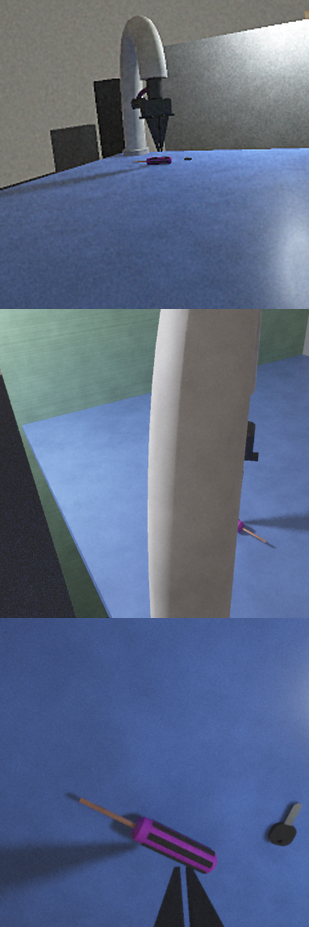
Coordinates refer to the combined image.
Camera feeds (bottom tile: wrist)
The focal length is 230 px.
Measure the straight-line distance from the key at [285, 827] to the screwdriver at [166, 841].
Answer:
3.8 inches
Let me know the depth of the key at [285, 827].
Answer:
6.9 inches
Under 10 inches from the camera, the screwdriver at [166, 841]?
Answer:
Yes
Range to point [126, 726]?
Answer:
6.3 inches
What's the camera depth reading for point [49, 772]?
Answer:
6.9 inches
